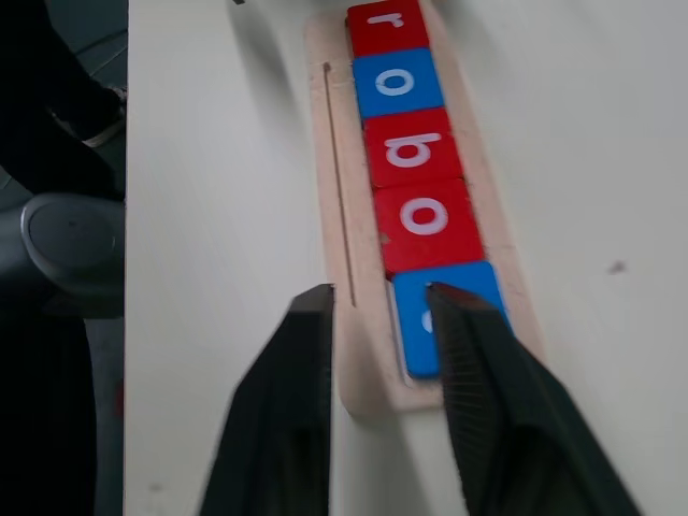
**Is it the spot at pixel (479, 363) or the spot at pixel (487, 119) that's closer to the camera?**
The spot at pixel (479, 363).

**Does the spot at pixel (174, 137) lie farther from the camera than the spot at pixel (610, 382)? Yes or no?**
Yes.

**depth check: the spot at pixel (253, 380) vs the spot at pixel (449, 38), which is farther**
The spot at pixel (449, 38).

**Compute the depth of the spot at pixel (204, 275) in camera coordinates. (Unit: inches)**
Approx. 5.9 in.

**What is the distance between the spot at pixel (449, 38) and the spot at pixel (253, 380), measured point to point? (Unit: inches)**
Approx. 6.5 in.

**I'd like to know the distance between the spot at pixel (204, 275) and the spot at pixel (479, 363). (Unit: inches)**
Approx. 4.3 in.

